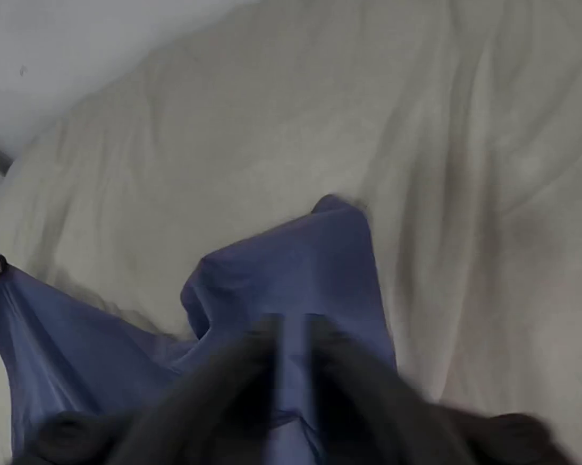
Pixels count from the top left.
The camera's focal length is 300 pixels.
I want to know how far pixel (513, 189) is from the camera.
Answer:
16.8 centimeters, roughly.
Which one is deeper in the image, pixel (337, 234) or pixel (428, 292)?
Answer:
Pixel (337, 234) is the more distant one.
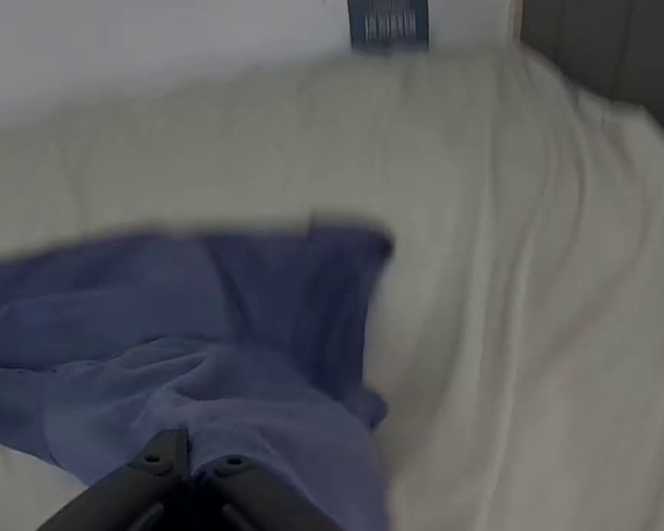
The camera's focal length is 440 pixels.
I want to know how far pixel (566, 327) is from the camera.
Answer:
32.2 centimeters, roughly.
Which one is deeper in the image, pixel (540, 155) or pixel (406, 8)?
Answer:
Pixel (406, 8) is the more distant one.
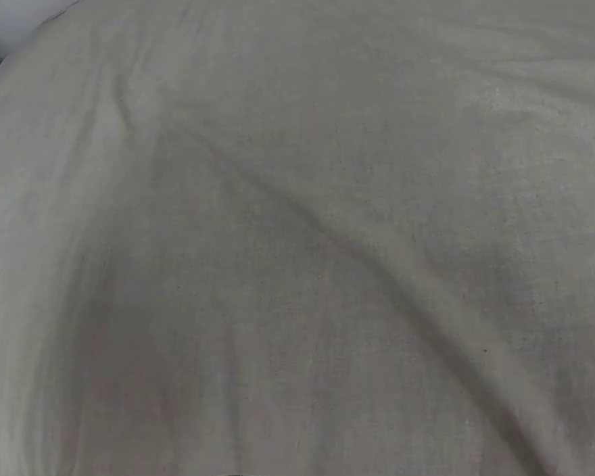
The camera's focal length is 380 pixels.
I want to know how far pixel (155, 147) is from the camera.
Answer:
29.3 centimeters, roughly.
Which one is deeper in the image, pixel (441, 335) or pixel (184, 104)?
Answer:
Pixel (184, 104) is the more distant one.
